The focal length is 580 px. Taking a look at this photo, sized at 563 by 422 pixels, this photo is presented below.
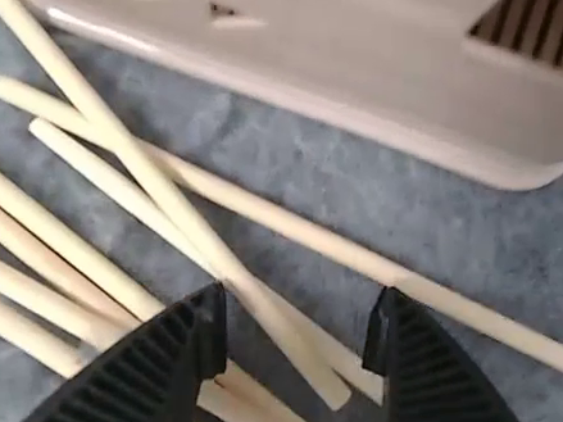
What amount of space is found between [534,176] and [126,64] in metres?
0.100

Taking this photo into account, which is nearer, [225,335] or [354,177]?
[225,335]

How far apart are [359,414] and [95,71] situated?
0.333 feet

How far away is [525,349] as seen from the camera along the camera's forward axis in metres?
0.136

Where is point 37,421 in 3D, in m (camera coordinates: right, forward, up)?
(-0.037, 0.087, -0.032)

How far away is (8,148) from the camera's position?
0.133 metres

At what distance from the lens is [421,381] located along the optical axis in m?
0.098

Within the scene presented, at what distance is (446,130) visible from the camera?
5.10 inches

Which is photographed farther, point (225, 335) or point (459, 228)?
point (459, 228)

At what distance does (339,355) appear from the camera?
0.432ft

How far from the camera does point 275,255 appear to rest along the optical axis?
0.137 metres

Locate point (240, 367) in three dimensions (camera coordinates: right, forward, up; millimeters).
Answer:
(-9, 133, -36)

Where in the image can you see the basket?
(358, 44)

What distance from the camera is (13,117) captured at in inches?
5.27

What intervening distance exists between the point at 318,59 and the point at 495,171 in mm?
53

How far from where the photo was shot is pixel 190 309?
0.368 ft

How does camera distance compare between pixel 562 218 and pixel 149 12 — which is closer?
pixel 149 12

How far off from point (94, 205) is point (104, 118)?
0.020 metres
